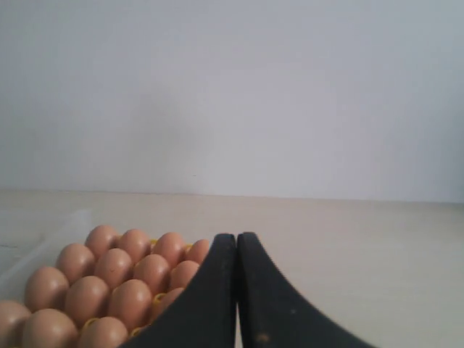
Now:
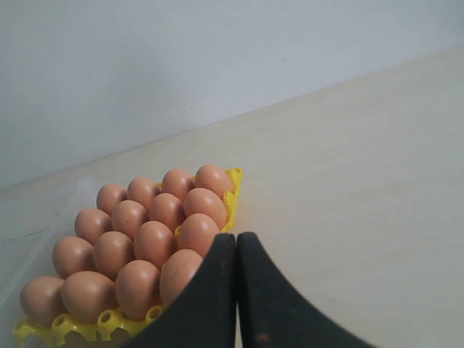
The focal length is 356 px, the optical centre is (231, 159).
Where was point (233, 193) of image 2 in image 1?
hidden
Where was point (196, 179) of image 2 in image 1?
[191, 251]
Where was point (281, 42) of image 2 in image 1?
[302, 145]
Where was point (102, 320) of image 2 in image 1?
out of view
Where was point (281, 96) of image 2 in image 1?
[287, 192]
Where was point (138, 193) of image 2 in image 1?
[130, 245]
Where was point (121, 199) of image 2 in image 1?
[112, 245]
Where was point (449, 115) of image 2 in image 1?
[440, 266]
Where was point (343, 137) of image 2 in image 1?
[337, 253]
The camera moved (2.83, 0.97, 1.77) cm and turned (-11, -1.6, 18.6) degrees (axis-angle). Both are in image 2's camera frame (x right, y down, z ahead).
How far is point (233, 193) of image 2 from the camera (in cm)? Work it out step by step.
Same point in image 1: hidden, so can't triangulate
Estimated depth: about 41.9 cm
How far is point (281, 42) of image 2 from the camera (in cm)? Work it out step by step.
Same point in image 1: (302, 145)
Lens distortion: small
Without the rotation = (302, 145) rotated by (11, 1.6, -18.6) degrees = (295, 51)
Disparity in x = 295 - 281 = 14 px
Pixels from centre = 295 - 231 = 64 px
Depth = (focal length * move right - pixels from centre * move ahead) / disparity = (356 * 2.83 - 64 * 1.77) / 14 = (1007.48 - 113.28) / 14 = 894.2 / 14 = 63.9 cm
